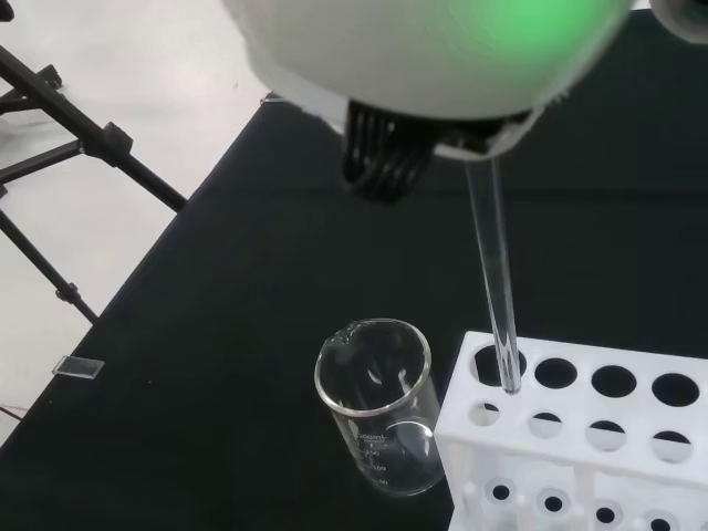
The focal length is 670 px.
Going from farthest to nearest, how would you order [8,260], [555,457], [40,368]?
[8,260], [40,368], [555,457]

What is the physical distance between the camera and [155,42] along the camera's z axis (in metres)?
2.890

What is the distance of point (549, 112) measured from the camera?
27.15 inches

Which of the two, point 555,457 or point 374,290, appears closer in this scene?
point 555,457

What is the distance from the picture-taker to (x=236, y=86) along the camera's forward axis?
2.408 metres

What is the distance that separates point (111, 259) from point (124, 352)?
1.398 metres

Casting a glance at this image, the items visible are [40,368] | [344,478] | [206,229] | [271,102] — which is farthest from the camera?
[40,368]

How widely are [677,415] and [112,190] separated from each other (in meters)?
2.083

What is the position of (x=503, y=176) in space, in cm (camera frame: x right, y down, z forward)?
(13.7, -8.4, 63.2)

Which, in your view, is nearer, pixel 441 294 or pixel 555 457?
pixel 555 457

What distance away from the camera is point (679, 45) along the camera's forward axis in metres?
0.716

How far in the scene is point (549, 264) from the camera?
0.537 metres

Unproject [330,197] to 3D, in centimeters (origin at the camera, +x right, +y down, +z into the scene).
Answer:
(-2.7, -6.9, 67.5)

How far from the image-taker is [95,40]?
10.099ft

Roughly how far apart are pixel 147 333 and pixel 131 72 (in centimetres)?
239.9

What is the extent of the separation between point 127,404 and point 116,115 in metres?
2.157

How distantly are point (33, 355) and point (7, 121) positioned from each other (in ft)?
4.790

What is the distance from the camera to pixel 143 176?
0.729 metres

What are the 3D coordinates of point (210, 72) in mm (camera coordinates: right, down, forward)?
(-549, -727, 2544)

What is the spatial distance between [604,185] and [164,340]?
0.403 metres

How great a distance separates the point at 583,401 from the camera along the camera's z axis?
341 mm

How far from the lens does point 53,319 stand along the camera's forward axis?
1.791 meters

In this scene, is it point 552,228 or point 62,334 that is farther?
point 62,334
